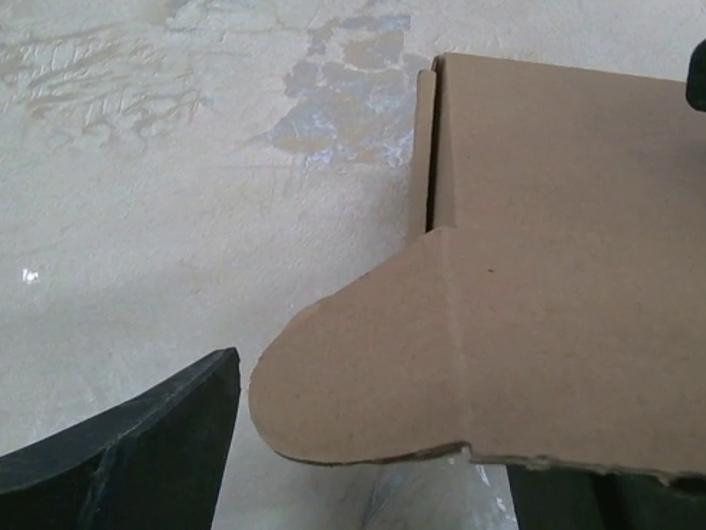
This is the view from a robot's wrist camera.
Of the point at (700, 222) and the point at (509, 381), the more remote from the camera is the point at (700, 222).
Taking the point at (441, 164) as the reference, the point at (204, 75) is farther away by 10.4 cm.
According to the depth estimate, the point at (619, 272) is 9.4 cm from the camera.
